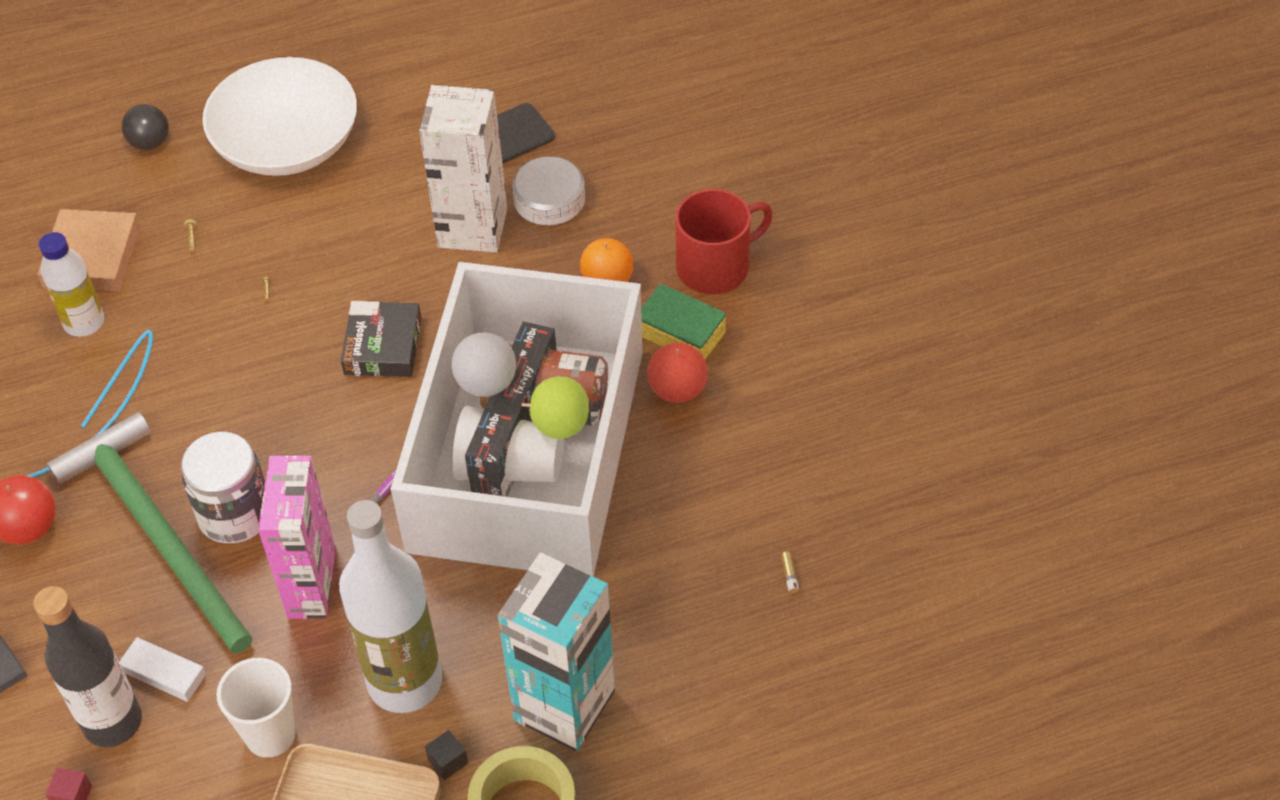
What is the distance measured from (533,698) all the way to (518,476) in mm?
279

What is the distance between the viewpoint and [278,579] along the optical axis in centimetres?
194.5

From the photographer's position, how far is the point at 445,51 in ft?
8.19

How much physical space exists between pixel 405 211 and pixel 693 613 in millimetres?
648

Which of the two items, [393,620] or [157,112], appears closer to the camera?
[393,620]

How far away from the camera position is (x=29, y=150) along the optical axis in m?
2.41

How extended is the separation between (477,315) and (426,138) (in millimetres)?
203

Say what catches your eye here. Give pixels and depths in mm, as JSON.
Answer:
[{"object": "bottle", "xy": [389, 616], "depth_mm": 1792}, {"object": "cup", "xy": [257, 700], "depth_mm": 1919}]

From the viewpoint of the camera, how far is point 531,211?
2.30 m

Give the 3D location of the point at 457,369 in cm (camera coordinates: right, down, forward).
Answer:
(-18.9, -3.2, 202.9)

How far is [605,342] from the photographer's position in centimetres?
218.5

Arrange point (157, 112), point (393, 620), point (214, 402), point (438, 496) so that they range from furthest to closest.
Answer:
point (157, 112)
point (214, 402)
point (438, 496)
point (393, 620)

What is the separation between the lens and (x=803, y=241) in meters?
2.29

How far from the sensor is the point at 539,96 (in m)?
2.45

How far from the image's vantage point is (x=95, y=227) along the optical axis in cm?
229.8

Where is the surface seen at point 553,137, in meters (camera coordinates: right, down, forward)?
(-0.106, -0.321, 2.396)

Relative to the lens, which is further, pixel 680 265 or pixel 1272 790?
pixel 680 265

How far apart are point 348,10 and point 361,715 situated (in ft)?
3.36
